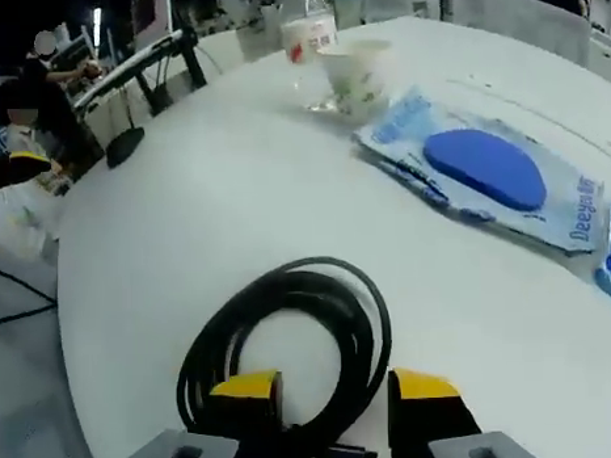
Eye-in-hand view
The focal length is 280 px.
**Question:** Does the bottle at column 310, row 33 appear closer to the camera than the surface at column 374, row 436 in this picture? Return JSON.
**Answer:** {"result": false}

